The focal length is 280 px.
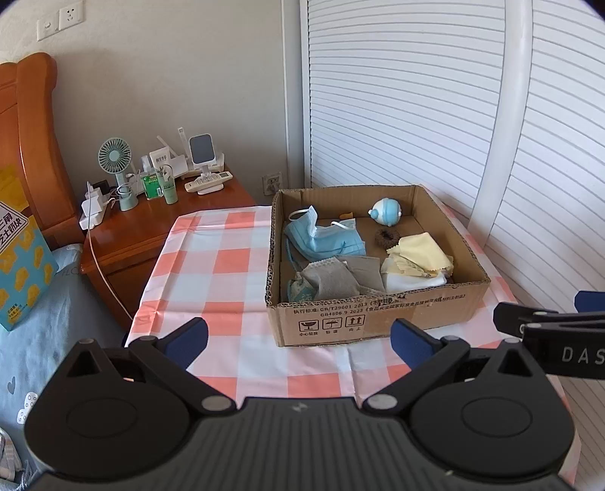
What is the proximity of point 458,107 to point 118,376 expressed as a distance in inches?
24.32

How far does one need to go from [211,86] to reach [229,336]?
0.852 meters

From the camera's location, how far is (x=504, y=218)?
40.4 centimetres

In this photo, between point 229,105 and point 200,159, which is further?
point 229,105

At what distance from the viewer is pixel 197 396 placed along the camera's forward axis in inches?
2.49

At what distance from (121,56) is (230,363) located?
0.935 metres

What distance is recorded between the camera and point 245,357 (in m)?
0.308

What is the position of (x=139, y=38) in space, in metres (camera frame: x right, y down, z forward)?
(-0.505, -0.681, 0.580)

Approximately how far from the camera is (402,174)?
0.664m

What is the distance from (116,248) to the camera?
1.861 ft

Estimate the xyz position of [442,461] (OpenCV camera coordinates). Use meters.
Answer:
(0.028, 0.041, 0.039)

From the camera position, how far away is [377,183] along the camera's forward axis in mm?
769

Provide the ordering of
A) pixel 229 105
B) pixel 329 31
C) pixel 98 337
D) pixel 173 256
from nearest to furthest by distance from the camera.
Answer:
pixel 173 256 < pixel 98 337 < pixel 329 31 < pixel 229 105

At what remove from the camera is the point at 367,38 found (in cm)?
55.6

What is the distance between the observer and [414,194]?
1.544 feet

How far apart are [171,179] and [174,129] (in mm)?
300

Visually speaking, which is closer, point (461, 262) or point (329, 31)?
point (461, 262)

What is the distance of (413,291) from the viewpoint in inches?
10.47

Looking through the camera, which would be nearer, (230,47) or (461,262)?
(461,262)

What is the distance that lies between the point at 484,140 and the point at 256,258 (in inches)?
18.66

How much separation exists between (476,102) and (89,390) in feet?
2.008

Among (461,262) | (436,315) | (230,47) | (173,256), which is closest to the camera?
(436,315)

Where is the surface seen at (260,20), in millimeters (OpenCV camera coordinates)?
(-135, -810, 721)
